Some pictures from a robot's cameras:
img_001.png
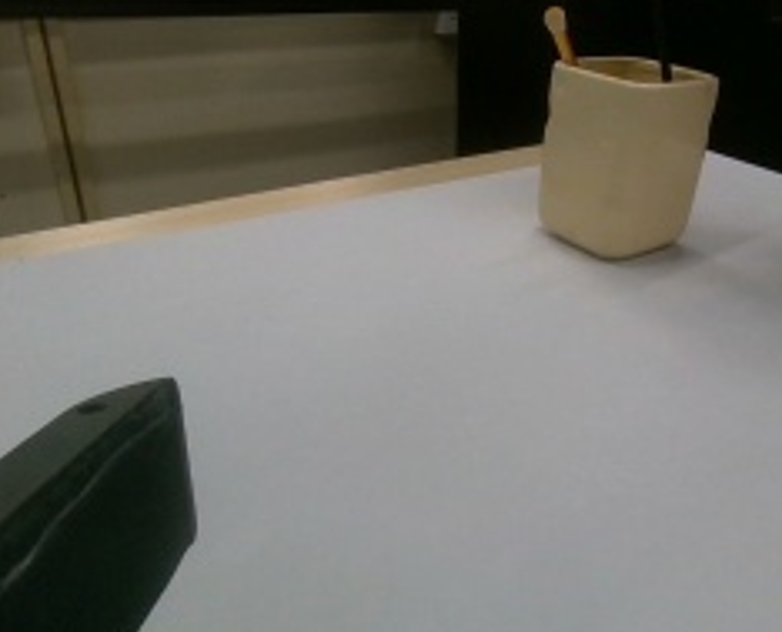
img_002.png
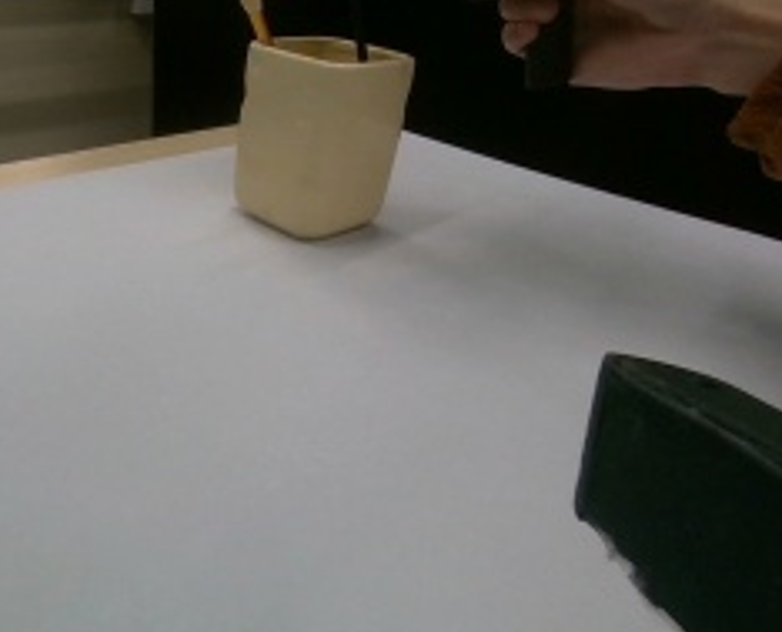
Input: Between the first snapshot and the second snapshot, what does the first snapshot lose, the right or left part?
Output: right
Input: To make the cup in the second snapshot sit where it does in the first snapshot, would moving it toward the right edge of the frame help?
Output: yes
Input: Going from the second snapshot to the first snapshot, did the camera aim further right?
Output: no
